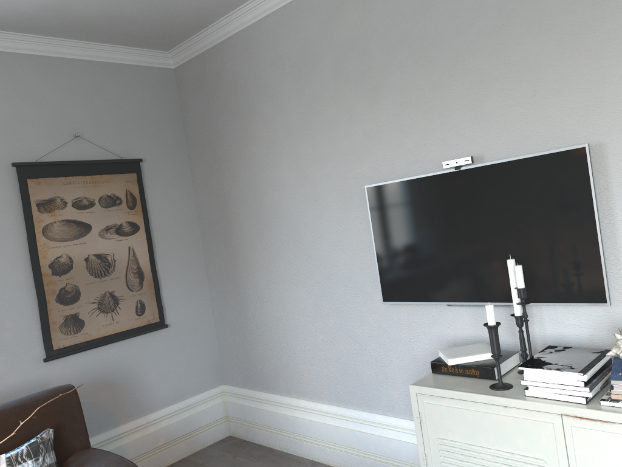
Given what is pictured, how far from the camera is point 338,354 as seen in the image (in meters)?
3.07

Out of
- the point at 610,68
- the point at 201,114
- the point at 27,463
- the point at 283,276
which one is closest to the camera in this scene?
the point at 610,68

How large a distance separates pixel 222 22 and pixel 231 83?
1.19 ft

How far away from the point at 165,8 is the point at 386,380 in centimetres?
238

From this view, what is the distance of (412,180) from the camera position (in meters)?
2.53

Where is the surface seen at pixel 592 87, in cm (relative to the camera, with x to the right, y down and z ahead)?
(104, -53, 199)

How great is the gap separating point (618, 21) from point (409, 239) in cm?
120

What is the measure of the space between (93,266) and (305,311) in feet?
4.33

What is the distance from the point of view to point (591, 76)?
6.51 feet

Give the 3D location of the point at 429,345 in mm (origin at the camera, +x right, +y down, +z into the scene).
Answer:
(576, 564, 2627)

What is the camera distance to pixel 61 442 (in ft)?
8.18

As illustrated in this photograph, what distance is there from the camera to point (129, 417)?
11.1 feet

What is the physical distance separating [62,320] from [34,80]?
1.42 m

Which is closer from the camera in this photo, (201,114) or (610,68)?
(610,68)

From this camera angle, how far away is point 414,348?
2689 millimetres

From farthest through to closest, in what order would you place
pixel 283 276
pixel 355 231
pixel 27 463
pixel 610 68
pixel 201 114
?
pixel 201 114 → pixel 283 276 → pixel 355 231 → pixel 27 463 → pixel 610 68

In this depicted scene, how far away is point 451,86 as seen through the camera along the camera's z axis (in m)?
2.37

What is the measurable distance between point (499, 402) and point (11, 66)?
307 centimetres

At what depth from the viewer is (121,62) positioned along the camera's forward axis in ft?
11.7

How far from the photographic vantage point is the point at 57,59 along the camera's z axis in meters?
3.28

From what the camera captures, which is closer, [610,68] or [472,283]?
[610,68]

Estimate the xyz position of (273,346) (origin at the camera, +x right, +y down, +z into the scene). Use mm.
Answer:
(-244, 751, 3464)

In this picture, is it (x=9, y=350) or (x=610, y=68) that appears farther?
(x=9, y=350)
